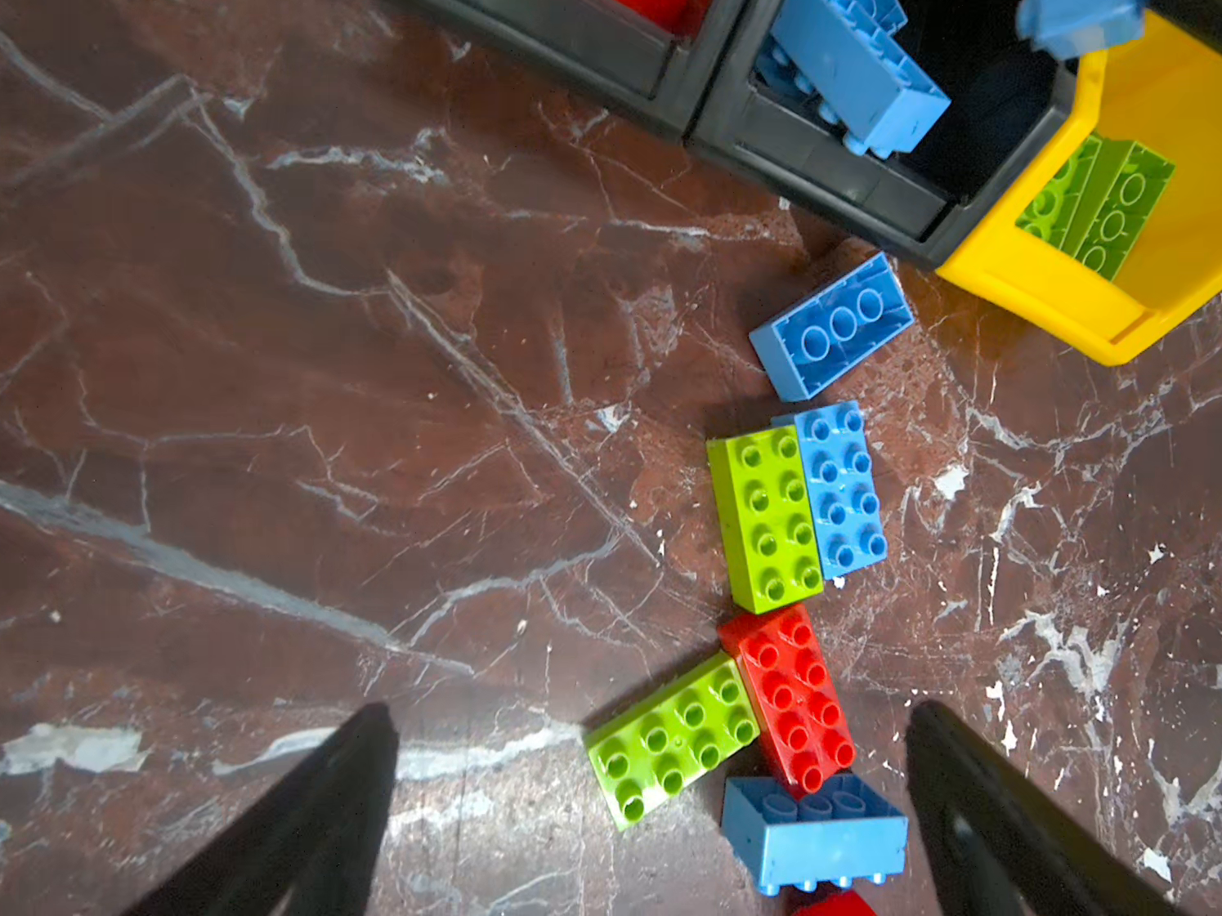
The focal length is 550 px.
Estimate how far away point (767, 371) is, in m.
0.231
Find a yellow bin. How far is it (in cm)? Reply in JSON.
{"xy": [1158, 90], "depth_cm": 26.7}
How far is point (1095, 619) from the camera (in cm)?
29.7
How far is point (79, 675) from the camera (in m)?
0.158
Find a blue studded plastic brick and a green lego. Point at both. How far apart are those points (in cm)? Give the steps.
Blue studded plastic brick: pixel (821, 338), depth ≈ 22.4 cm
Green lego: pixel (673, 737), depth ≈ 20.6 cm
Difference across the image ≈ 15.5 cm
Depth difference = 22.4 − 20.6 = 1.8 cm
Straight-line distance = √(difference across the image² + depth difference²) = √(15.5² + 1.8²) = 15.6 cm
